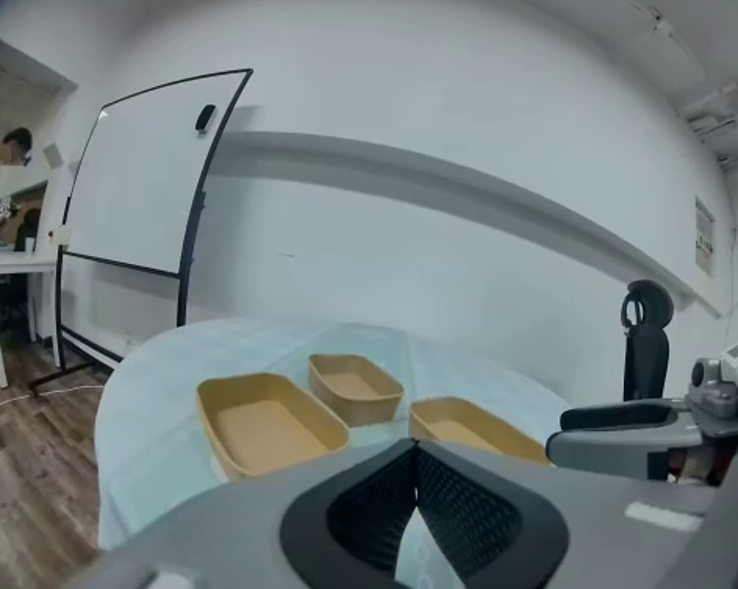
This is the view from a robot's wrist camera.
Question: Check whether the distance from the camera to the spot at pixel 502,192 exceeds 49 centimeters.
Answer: Yes

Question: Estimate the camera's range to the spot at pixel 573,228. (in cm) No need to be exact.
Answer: 96 centimeters.

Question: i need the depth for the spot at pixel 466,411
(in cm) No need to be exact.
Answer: It's about 31 centimeters away.

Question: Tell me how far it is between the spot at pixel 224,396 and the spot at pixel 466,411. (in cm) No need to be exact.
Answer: About 33 centimeters apart.

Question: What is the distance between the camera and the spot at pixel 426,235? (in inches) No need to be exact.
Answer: I'd estimate 41 inches.

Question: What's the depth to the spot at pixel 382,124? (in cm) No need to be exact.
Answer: It's 90 centimeters away.

